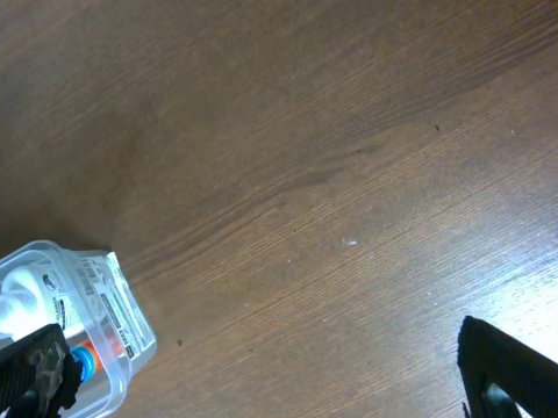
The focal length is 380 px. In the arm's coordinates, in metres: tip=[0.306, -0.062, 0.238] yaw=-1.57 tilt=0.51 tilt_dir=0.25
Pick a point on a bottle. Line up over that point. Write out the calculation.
Bottle: at (7, 314)
Where the gripper would land: (286, 262)
Error right in the image ≈ -0.181 m
Error up in the image ≈ -0.027 m
Image right, in the arm's axes = (cos(yaw), sin(yaw)) = (cos(-1.57), sin(-1.57)) = (0.001, -1.000)
Image up, in the arm's axes = (-sin(yaw), cos(yaw)) = (1.000, 0.001)
Move = error right * image right + error up * image up = -0.181 * (0.001, -1.000) + (-0.027) * (1.000, 0.001) = (-0.027, 0.181) m
Goal = tip + move = (0.306, -0.062) + (-0.027, 0.181) = (0.279, 0.119) m
Distance to move = sqrt((-0.027)^2 + 0.181^2) = 0.183 m
Lined up to begin with (within 0.02 m)? 0.183 >= 0.02, so no
